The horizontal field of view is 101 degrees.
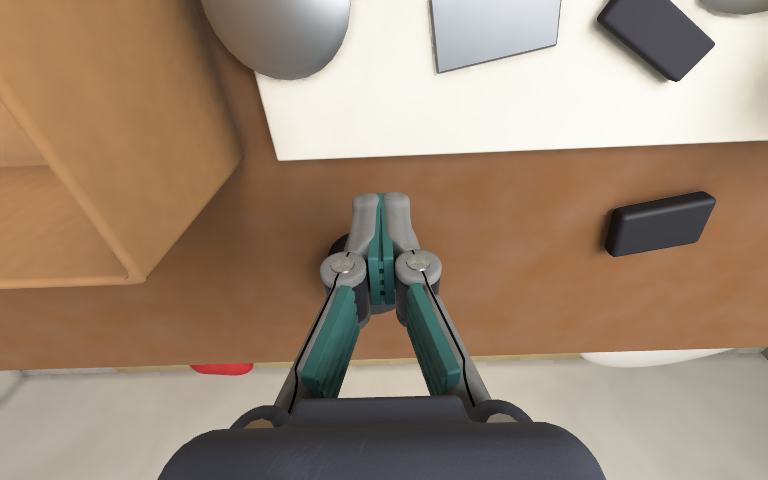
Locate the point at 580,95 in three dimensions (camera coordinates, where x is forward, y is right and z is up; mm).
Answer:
(174, 108, 79)

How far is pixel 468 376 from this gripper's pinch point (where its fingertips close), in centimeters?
7.3

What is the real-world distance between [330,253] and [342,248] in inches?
0.64

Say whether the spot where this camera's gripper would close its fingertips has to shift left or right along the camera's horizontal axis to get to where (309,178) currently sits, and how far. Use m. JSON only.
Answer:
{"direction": "left", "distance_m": 0.048}

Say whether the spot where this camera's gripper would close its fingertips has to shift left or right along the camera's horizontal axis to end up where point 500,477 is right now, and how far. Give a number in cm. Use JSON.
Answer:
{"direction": "right", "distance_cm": 1.8}

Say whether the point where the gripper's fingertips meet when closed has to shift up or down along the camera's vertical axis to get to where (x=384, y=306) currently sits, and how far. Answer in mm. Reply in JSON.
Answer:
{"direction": "down", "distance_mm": 55}

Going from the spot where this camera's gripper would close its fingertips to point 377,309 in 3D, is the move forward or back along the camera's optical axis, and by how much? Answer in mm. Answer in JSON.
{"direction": "forward", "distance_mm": 114}

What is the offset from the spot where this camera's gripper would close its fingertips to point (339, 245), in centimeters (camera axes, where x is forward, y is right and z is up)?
(9.7, -3.2, -0.7)

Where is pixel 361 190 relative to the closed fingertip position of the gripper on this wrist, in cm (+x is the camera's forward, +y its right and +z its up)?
(8.0, -1.4, 3.1)

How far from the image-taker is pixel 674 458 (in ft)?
4.418

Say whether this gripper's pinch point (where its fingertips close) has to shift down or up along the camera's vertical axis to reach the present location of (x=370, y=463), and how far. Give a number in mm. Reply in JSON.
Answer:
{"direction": "down", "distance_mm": 37}

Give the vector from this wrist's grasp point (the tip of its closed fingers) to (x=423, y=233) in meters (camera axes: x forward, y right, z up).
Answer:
(0.103, 0.031, 0.002)

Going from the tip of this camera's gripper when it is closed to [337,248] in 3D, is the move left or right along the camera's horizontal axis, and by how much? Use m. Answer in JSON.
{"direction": "left", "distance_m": 0.033}

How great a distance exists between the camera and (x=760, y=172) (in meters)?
0.211

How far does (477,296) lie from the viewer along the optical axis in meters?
0.284

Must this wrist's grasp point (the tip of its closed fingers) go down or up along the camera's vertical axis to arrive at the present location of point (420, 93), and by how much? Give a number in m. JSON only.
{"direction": "up", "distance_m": 0.077}

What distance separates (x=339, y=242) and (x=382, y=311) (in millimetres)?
66

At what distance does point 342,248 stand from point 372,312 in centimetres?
6.2

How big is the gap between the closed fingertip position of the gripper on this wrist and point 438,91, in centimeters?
9.1

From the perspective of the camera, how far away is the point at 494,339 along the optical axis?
325mm
